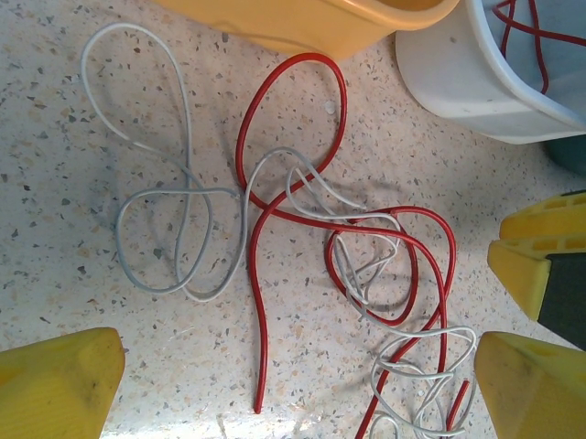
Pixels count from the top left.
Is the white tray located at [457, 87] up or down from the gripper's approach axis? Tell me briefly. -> Move up.
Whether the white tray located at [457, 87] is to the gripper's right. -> yep
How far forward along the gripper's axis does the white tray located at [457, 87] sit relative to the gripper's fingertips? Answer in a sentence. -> Measured along the approach axis, the fingertips are short of the white tray located at [457, 87] by 13.4cm.
